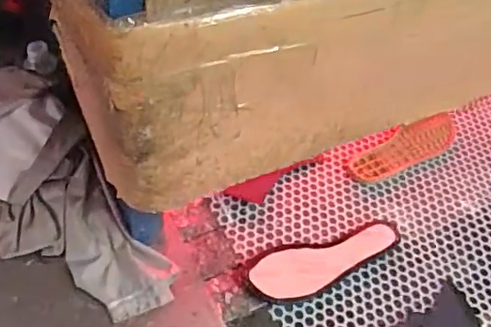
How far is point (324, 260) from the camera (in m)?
0.753
